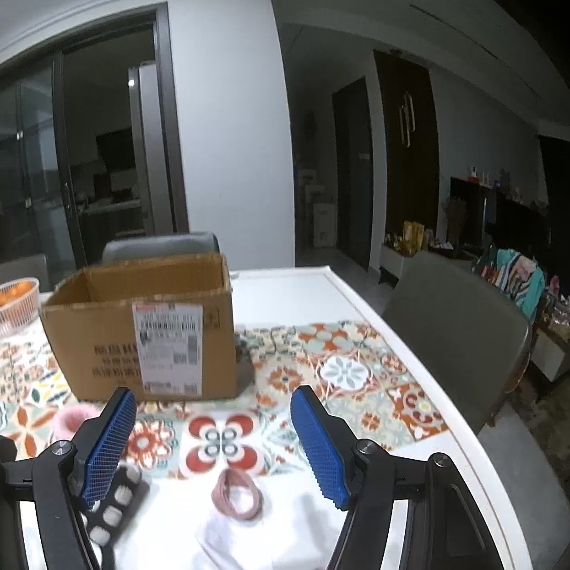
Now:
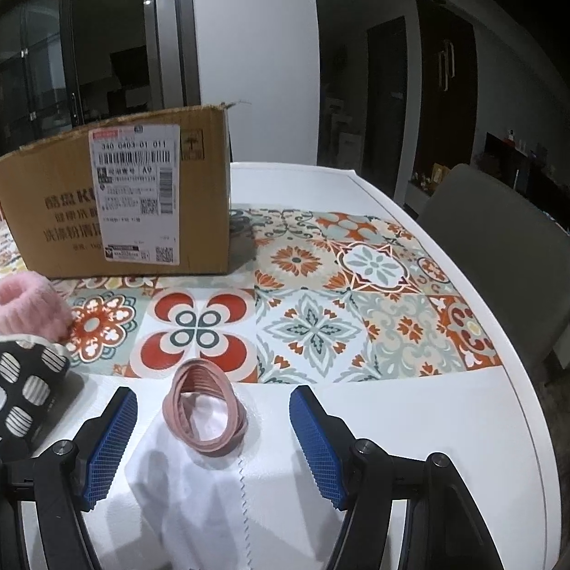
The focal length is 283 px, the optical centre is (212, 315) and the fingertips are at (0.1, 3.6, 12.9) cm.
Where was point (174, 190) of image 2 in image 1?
[198, 348]
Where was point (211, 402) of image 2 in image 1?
[239, 490]
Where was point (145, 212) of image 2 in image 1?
[176, 362]
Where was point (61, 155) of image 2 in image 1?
[108, 318]
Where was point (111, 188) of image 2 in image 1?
[150, 345]
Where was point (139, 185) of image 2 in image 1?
[172, 344]
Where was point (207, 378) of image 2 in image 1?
[236, 477]
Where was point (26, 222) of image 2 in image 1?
[75, 359]
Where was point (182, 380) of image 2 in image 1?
[223, 481]
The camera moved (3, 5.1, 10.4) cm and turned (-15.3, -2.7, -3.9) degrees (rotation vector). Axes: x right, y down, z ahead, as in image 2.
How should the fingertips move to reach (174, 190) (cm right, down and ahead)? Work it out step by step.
Same point in image 1: (198, 348)
Lens distortion: too large to triangulate
Estimated depth ≈ 20.4 cm
Right of the camera ≈ -3.0 cm
Down from the camera ≈ -9.7 cm
Offset = (right, down, depth) − fingertips = (-3.0, -9.7, 20.4) − (0.1, 3.6, 12.9) = (-3.1, -13.3, 7.5) cm
If I closed now, would that point be between the fingertips? no
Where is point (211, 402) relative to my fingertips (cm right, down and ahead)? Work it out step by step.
Same point in image 1: (239, 490)
Lens distortion: too large to triangulate
Estimated depth ≈ 16.6 cm
Right of the camera ≈ -0.1 cm
Down from the camera ≈ 5.3 cm
Offset = (right, down, depth) − fingertips = (-0.1, 5.3, 16.6) − (0.1, 3.6, 12.9) = (-0.2, 1.7, 3.7) cm
If I closed now, would that point be between the fingertips? no
